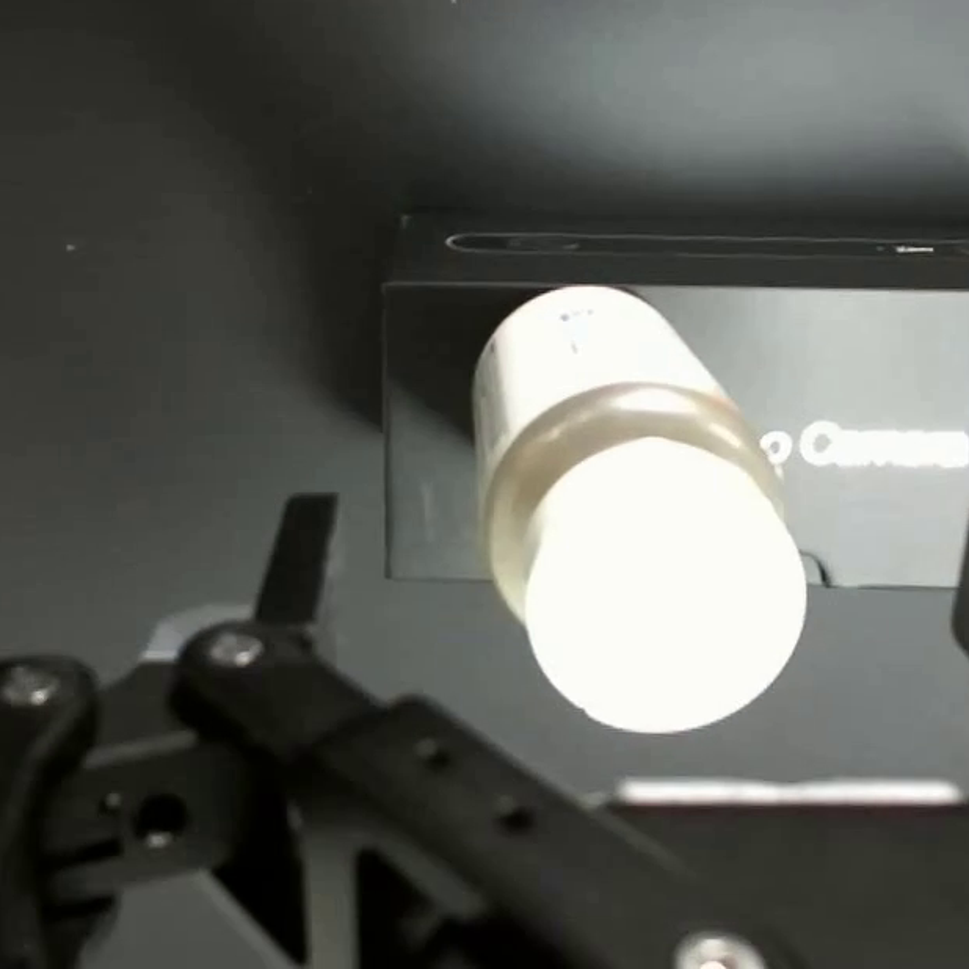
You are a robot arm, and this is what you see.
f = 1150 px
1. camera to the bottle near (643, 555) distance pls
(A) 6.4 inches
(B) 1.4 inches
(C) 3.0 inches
A
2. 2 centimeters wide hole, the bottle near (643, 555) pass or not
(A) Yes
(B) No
B
